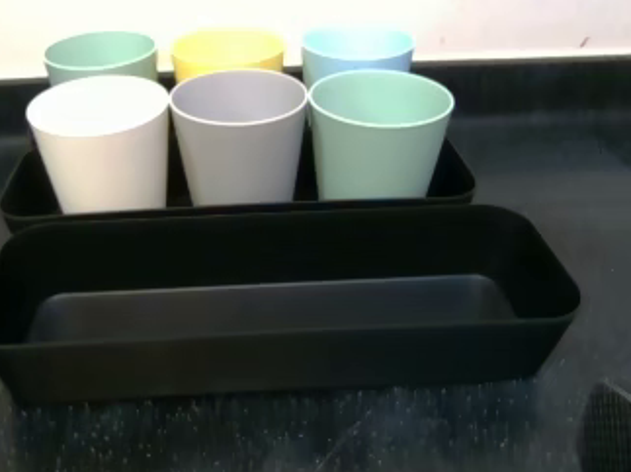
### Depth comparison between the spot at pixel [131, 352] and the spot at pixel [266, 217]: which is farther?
the spot at pixel [266, 217]

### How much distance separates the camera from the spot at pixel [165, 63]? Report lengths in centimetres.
55.0 cm

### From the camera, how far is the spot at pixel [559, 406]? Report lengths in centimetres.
31.3 cm

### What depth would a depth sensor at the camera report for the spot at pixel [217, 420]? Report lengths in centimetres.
29.3 cm

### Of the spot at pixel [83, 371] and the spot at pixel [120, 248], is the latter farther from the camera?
yes

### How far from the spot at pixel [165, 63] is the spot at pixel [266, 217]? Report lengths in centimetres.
27.0 cm

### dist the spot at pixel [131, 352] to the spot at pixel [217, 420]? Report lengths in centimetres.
5.1 cm

